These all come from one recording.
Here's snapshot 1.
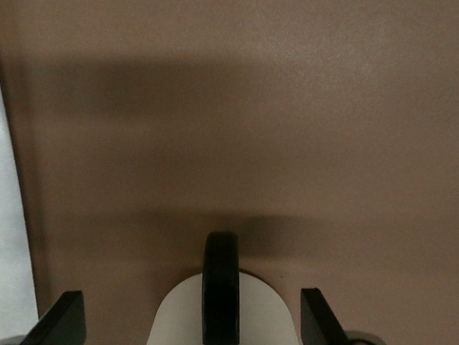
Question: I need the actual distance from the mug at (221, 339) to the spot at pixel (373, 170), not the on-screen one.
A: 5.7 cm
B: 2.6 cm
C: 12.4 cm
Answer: C

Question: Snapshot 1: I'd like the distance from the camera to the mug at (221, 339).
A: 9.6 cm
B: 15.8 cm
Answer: B

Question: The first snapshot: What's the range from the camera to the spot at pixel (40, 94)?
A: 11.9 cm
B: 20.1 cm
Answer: B

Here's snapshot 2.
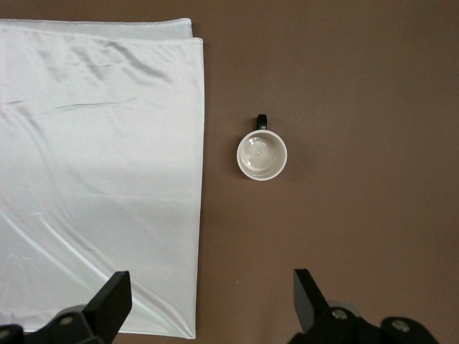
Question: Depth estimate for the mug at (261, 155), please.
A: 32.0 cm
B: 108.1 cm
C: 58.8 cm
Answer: C

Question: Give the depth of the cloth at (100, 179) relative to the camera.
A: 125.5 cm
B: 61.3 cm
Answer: B

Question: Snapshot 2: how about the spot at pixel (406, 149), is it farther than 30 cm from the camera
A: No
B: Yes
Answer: B

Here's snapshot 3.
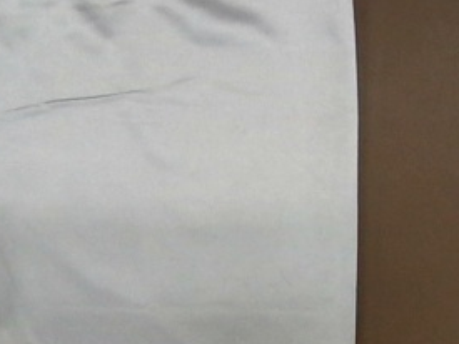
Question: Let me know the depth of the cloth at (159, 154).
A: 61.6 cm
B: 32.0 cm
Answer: A

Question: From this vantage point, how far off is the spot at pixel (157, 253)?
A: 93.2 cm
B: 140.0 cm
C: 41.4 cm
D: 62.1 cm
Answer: D

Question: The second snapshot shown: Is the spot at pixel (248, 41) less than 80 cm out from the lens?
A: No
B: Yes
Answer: B

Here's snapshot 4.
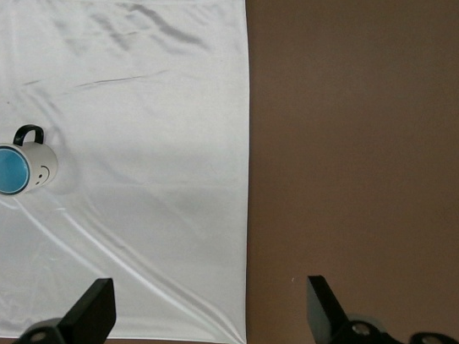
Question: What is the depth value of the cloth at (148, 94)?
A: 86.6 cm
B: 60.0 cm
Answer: B

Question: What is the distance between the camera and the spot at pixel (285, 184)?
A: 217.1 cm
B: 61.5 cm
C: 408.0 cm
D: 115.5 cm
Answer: B

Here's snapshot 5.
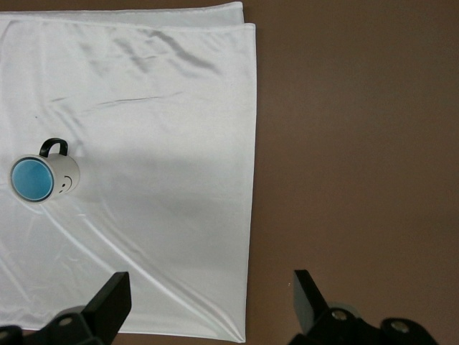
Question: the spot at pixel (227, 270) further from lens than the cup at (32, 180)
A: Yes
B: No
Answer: A

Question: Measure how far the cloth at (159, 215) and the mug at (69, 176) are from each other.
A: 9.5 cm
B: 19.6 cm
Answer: B

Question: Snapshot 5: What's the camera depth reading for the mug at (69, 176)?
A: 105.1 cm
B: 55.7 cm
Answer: B

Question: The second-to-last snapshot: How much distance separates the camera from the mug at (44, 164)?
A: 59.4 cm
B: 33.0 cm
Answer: A

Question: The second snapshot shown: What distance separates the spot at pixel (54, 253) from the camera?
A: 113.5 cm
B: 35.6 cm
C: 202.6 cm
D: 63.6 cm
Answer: D

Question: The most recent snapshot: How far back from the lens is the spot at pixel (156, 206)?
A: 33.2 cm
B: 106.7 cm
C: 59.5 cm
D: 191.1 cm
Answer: C

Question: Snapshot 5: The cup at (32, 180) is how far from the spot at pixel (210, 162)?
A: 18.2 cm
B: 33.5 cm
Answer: B

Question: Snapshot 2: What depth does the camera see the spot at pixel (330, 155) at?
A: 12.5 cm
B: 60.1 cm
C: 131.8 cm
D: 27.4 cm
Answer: B

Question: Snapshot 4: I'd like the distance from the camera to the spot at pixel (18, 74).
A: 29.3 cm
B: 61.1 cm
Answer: B

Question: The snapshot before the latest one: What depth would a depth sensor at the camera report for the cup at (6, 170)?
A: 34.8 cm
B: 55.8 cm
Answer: B

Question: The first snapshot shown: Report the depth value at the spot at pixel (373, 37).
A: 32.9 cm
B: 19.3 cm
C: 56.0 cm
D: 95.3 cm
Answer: B

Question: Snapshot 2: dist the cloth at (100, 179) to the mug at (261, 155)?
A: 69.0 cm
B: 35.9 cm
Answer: B

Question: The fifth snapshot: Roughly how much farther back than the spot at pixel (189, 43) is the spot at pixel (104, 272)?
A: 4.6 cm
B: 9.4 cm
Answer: B

